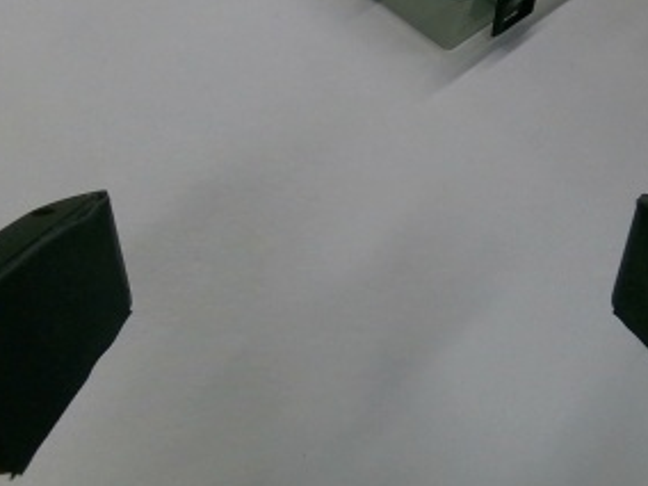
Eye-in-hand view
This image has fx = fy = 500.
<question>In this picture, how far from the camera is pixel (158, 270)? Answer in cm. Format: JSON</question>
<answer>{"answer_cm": 20.1}</answer>
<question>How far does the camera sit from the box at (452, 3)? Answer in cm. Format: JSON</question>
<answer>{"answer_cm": 22.8}</answer>
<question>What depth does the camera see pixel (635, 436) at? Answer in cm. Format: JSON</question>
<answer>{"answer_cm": 16.5}</answer>
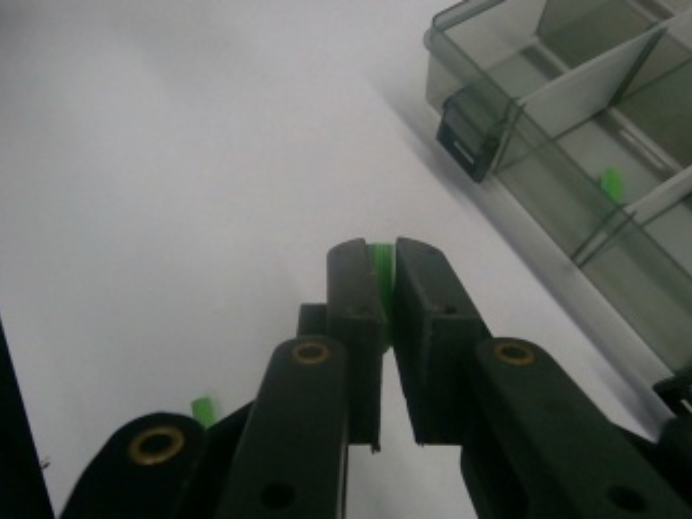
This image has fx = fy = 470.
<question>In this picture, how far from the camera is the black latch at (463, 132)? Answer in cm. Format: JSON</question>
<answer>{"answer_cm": 17.4}</answer>
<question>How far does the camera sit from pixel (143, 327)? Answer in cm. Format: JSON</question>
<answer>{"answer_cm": 17.8}</answer>
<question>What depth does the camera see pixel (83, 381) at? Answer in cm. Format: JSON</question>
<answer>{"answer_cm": 17.1}</answer>
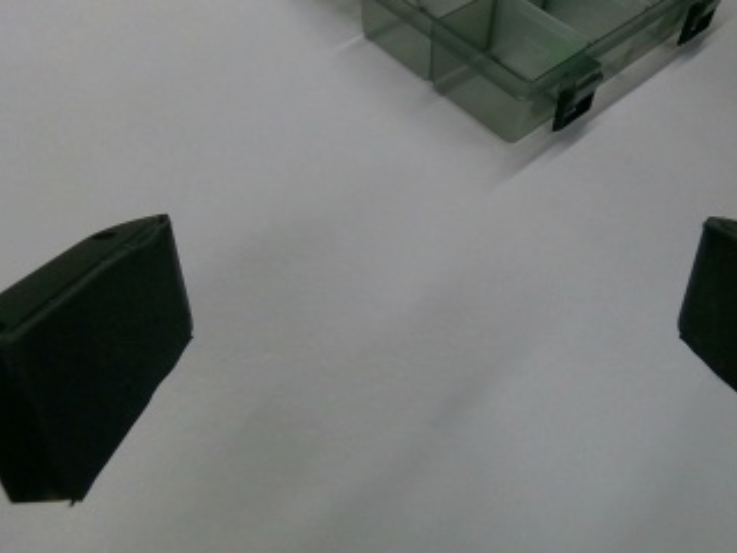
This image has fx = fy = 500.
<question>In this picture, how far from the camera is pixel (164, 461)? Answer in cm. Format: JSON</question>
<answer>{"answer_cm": 18.5}</answer>
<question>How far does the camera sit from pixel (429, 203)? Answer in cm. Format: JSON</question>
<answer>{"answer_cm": 24.2}</answer>
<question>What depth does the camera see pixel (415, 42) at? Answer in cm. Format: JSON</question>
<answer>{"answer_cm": 27.2}</answer>
